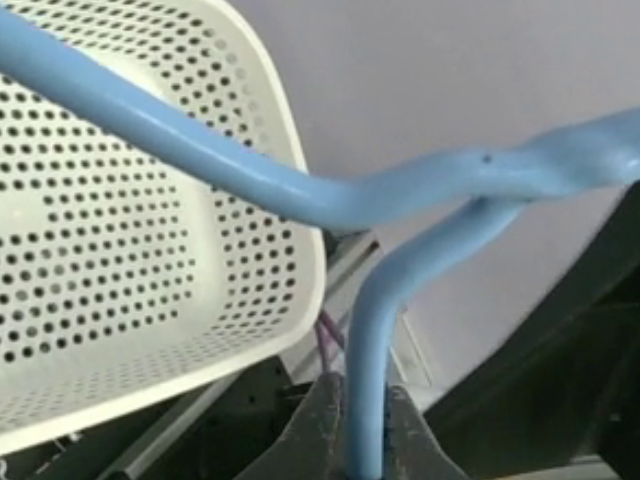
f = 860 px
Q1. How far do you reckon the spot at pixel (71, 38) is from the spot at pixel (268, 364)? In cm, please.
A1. 26.8

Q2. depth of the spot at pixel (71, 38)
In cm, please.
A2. 55.3

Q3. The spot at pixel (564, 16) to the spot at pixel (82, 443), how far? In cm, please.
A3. 47.6

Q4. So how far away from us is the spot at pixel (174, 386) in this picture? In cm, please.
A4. 45.9

